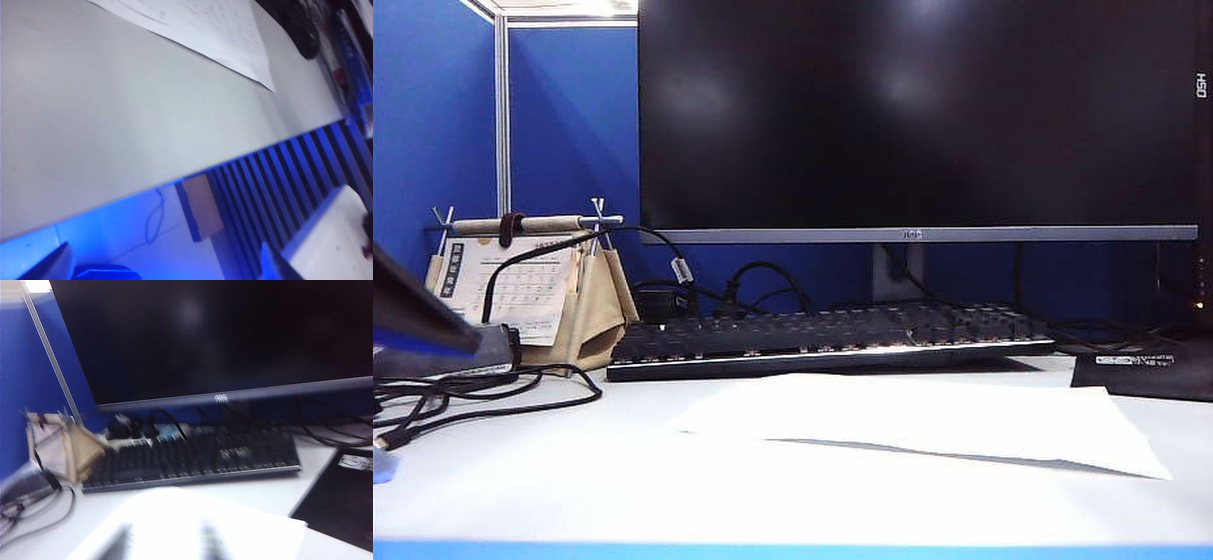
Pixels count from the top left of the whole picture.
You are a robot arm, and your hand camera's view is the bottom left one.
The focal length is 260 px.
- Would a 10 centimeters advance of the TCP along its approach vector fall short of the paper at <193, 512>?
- Yes
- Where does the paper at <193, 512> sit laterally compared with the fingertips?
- 1.0 centimeters to the right
